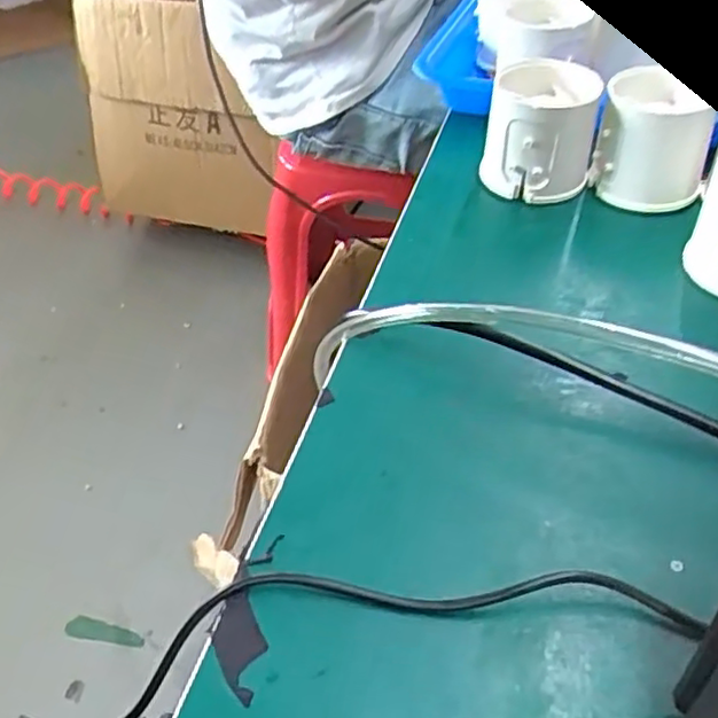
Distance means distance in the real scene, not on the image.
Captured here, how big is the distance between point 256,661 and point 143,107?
1.340 m

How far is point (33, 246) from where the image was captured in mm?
1646

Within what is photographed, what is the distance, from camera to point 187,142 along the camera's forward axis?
1.389 metres

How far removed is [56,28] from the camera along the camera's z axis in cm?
216.7

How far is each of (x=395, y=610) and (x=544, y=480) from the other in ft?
0.233

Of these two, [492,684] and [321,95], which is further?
[321,95]

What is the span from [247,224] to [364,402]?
1228mm

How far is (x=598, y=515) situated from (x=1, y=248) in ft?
5.510

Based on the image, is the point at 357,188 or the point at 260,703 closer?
the point at 260,703

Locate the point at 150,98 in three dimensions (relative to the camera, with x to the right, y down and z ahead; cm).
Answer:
(-38.3, -48.0, 140.2)

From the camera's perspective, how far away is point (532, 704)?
210 mm

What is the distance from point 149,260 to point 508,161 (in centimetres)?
131.6

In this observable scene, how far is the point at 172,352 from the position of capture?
55.59 inches

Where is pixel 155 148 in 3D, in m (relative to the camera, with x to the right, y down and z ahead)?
(-0.385, -0.398, 1.442)

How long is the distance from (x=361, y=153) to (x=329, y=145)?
4.1cm

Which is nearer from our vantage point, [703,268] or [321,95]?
[703,268]

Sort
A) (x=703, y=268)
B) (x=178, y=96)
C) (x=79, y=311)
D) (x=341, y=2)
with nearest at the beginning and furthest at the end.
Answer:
(x=703, y=268)
(x=341, y=2)
(x=178, y=96)
(x=79, y=311)

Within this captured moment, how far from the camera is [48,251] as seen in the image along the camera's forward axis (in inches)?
63.96

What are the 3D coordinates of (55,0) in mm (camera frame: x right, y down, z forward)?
(-913, -1079, 2293)

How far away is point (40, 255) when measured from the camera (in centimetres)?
162.7

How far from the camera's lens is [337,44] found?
864mm

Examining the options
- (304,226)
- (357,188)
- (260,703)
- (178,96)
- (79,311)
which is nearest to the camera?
(260,703)

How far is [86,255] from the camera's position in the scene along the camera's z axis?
1.613m
